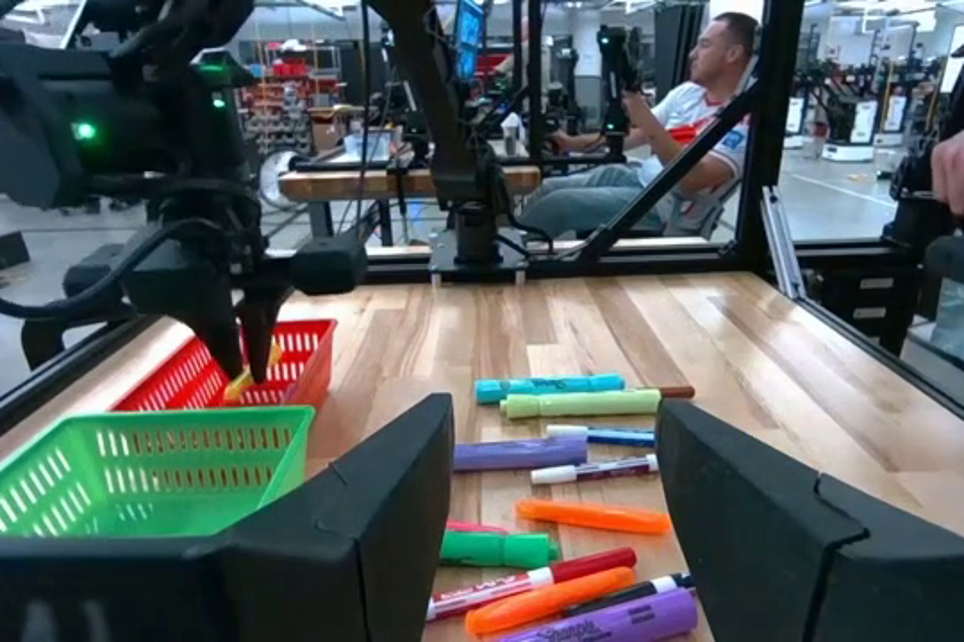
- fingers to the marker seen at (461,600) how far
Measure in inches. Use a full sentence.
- The marker seen at (461,600) sits 8.3 in from the gripper's fingertips.
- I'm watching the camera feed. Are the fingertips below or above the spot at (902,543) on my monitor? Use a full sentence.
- In the photo, the fingertips are above the spot at (902,543).
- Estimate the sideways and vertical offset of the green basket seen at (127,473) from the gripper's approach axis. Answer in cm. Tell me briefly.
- Shift 25.1 cm to the left and 15.1 cm down.
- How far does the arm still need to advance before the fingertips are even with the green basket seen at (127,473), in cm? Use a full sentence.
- The forward distance from the fingertips along the gripper's axis to the green basket seen at (127,473) is 20.6 cm.
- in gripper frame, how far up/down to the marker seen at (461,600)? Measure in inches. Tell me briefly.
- Go 6.5 in down.
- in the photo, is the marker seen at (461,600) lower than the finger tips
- Yes.
